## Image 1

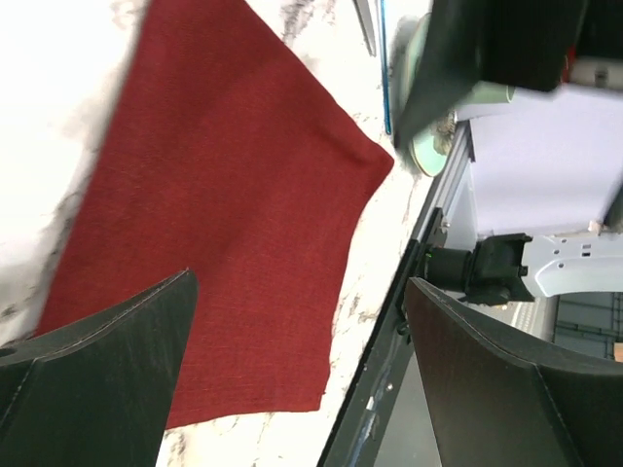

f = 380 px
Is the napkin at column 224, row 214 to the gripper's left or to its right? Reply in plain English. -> From what I can see, left.
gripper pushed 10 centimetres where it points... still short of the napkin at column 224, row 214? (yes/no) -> no
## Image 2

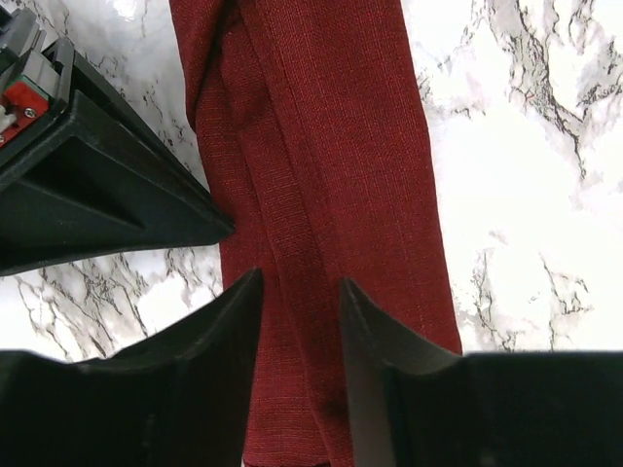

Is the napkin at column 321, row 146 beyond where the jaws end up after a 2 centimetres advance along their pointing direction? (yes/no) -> yes
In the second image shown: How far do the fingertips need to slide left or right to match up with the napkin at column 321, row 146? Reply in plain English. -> 0.9 centimetres right or so.
